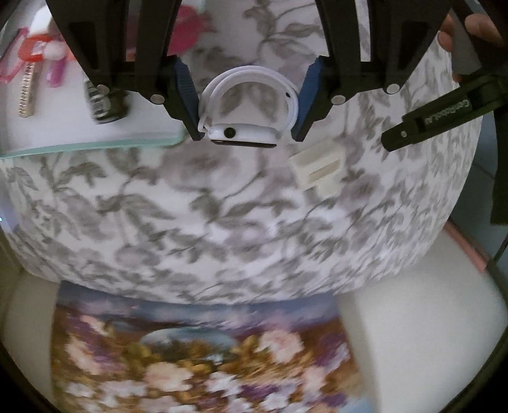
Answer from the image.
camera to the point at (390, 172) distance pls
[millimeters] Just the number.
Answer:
232
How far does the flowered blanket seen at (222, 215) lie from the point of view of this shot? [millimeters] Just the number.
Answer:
212
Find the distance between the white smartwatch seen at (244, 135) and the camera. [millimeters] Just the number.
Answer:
96
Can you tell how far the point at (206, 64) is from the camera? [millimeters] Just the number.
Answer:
138
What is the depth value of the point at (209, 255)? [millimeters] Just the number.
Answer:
239
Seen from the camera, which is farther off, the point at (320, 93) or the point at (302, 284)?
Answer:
point at (302, 284)
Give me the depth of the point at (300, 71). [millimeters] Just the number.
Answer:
154
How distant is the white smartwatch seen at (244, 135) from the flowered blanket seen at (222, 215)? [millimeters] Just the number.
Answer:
132
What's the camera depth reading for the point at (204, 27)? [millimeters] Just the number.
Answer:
121
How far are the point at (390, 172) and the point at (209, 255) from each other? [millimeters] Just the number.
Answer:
281
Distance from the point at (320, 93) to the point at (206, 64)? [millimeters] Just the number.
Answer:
113
